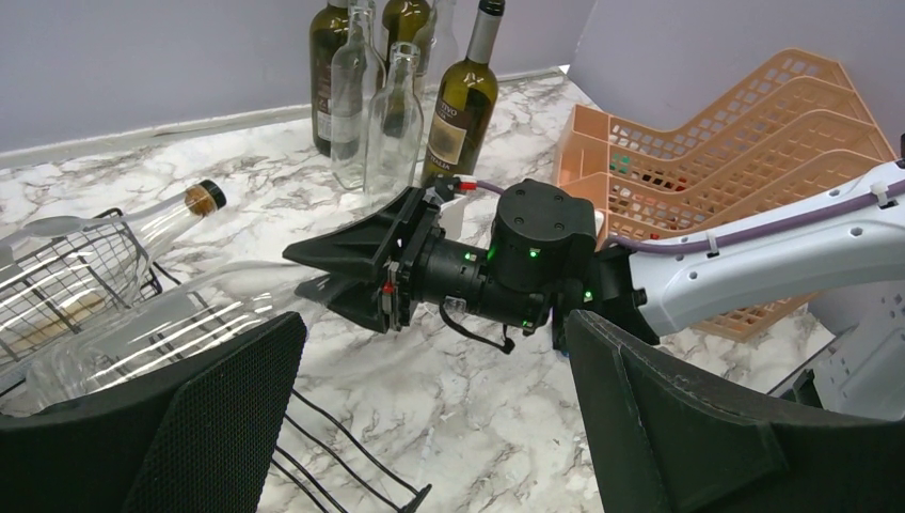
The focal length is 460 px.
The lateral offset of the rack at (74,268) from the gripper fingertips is 12 in to the left.
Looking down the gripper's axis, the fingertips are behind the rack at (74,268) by 7 in.
